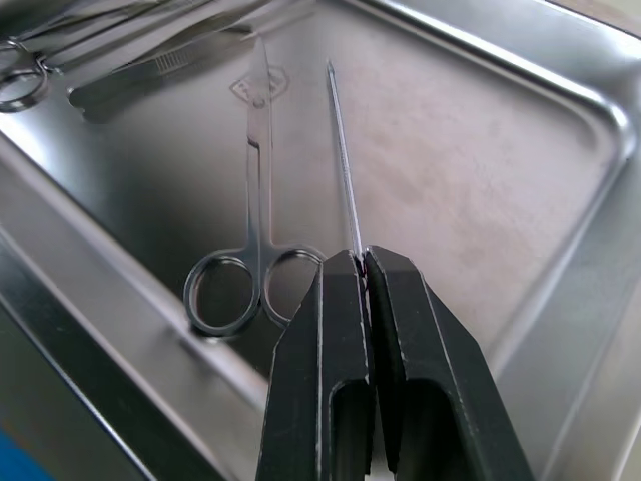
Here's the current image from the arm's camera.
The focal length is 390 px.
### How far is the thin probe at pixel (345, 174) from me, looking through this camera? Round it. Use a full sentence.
The thin probe at pixel (345, 174) has a depth from the camera of 14cm.

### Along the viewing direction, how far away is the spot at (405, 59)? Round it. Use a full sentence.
The spot at (405, 59) has a depth from the camera of 17cm.

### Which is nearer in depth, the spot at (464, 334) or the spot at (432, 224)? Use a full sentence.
Of the spot at (432, 224) and the spot at (464, 334), the one nearer the lens is the spot at (464, 334).

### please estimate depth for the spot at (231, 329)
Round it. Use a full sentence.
The spot at (231, 329) is at a depth of 10cm.

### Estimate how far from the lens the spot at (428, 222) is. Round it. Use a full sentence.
From where the picture was taken, the spot at (428, 222) is about 13cm away.

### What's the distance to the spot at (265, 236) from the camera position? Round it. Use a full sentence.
The spot at (265, 236) is at a depth of 12cm.

